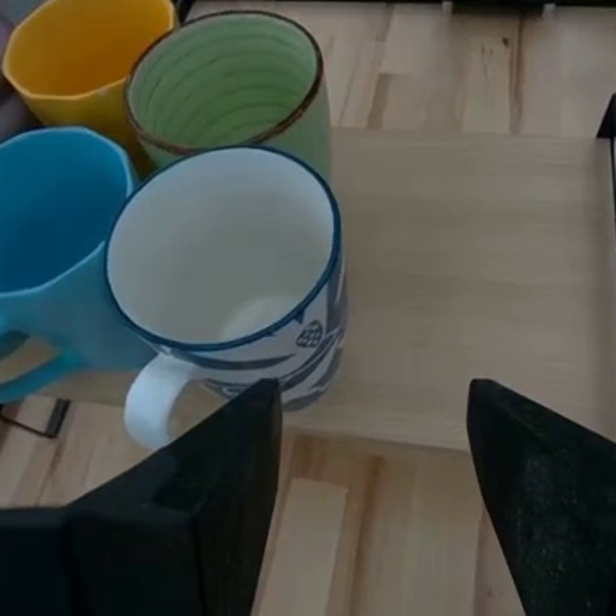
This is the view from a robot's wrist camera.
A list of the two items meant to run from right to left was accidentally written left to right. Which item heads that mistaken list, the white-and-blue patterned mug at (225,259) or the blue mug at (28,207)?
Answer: the blue mug
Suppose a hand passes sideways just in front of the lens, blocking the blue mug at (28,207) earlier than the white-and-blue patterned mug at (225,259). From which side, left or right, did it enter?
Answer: left
